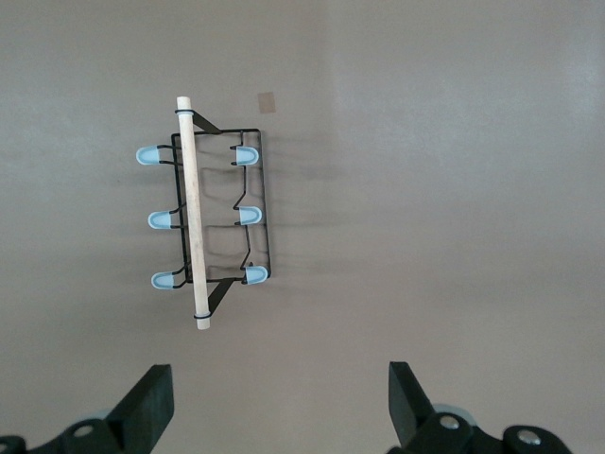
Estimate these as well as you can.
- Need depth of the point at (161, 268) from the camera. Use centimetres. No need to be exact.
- About 57 cm.
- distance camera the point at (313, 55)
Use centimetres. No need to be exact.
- About 54 cm.
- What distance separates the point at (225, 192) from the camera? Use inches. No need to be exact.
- About 22 in.
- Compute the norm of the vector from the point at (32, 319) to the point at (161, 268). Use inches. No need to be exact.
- About 9 in.
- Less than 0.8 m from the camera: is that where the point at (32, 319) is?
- Yes.
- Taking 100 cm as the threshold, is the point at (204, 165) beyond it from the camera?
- No.
